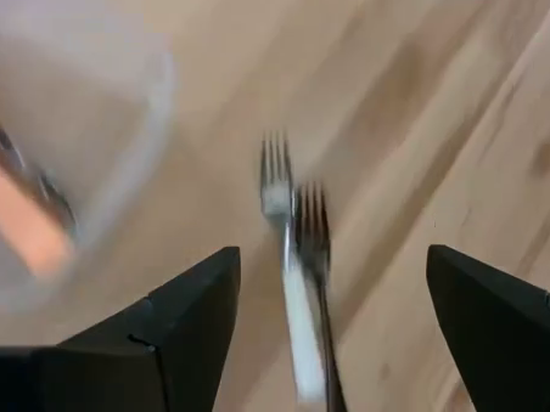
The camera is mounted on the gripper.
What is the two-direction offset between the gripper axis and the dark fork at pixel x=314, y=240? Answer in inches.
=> Move the gripper 0.1 inches left and 2.7 inches down.
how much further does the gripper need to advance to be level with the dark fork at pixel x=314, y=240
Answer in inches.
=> 6.0 inches from the fingertips.
